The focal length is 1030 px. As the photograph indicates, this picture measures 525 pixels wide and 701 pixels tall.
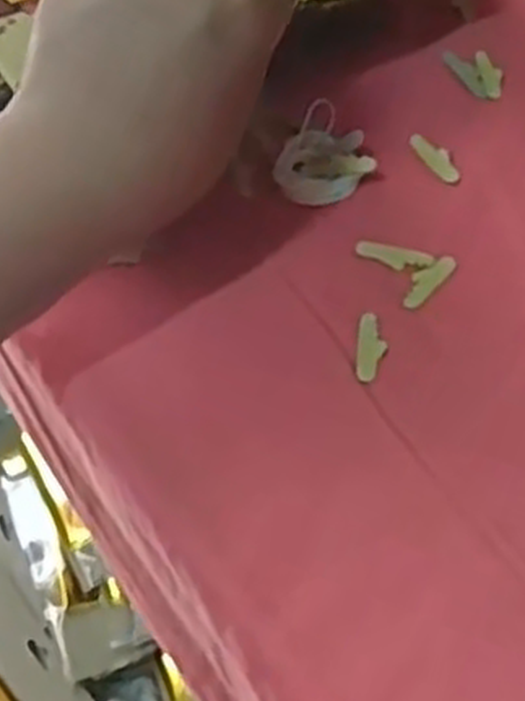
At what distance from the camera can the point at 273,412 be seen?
0.33m

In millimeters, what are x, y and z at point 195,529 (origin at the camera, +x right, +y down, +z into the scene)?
(-20, 53, 308)

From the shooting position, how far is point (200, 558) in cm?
30.5

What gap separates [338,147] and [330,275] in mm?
55

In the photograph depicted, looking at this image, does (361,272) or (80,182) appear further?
(361,272)

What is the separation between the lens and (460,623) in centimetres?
29.7

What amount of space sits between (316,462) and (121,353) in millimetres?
73

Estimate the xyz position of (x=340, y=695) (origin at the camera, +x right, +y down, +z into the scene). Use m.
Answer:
(0.020, 0.092, 0.283)

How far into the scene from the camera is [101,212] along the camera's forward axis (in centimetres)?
30.0

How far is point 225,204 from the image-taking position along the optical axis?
37.7cm

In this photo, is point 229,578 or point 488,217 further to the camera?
point 488,217

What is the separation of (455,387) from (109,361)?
0.371 ft

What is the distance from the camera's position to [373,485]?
0.32m

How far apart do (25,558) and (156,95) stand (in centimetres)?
59.1

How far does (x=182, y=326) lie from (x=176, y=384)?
0.02 meters

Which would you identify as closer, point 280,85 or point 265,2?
point 265,2

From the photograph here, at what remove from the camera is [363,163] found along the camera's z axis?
38.2 centimetres

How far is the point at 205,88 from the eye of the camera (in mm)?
298

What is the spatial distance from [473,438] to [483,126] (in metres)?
0.14

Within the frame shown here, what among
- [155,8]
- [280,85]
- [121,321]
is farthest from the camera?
[280,85]

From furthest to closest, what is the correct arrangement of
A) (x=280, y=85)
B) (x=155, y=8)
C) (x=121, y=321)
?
1. (x=280, y=85)
2. (x=121, y=321)
3. (x=155, y=8)

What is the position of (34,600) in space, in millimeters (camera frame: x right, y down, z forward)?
(-176, 194, 796)

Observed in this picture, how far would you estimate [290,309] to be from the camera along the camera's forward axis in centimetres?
35.6
